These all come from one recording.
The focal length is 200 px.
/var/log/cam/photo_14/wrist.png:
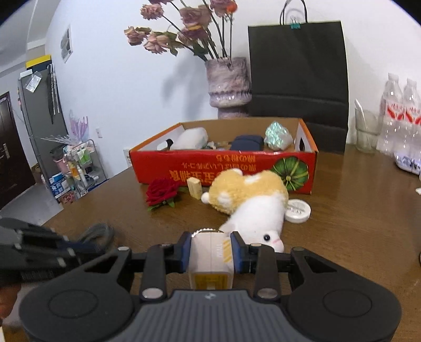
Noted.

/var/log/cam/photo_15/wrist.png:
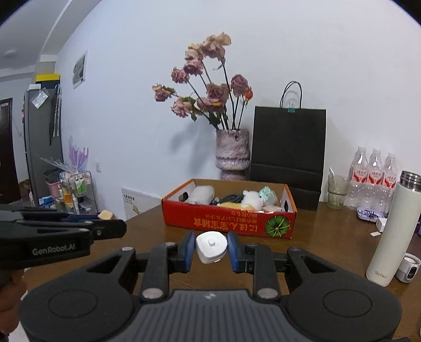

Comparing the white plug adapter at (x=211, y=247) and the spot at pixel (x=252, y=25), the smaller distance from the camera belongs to the white plug adapter at (x=211, y=247).
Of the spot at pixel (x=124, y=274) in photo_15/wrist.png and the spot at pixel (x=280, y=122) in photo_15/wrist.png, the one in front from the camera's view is the spot at pixel (x=124, y=274) in photo_15/wrist.png.
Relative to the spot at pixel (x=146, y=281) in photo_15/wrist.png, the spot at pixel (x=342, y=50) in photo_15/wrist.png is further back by 0.379 m.
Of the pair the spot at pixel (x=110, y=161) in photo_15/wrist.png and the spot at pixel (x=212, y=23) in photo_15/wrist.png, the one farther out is the spot at pixel (x=110, y=161) in photo_15/wrist.png.
